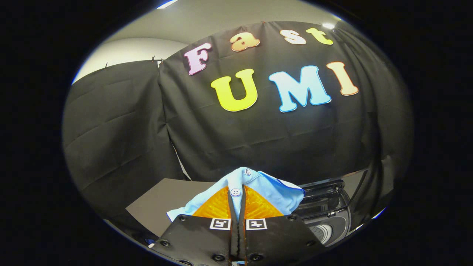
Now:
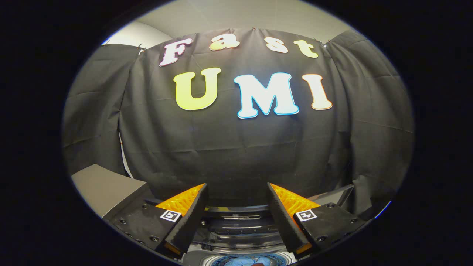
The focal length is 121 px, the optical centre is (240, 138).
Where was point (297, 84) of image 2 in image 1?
[324, 73]
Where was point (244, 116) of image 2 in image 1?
[286, 110]
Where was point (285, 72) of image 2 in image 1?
[311, 64]
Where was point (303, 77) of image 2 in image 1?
[327, 65]
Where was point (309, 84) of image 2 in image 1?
[335, 72]
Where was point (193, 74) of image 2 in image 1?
[228, 77]
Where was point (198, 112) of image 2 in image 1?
[244, 112]
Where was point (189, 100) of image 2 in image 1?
[233, 102]
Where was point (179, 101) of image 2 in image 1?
[223, 104]
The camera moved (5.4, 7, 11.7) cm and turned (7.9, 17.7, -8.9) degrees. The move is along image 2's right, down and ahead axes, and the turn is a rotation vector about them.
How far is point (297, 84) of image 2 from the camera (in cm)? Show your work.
Match in image 1: (324, 73)
Lens distortion: too large to triangulate
Depth ≈ 61.1 cm
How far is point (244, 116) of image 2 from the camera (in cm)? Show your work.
Match in image 1: (286, 110)
Lens distortion: too large to triangulate
Depth ≈ 63.5 cm
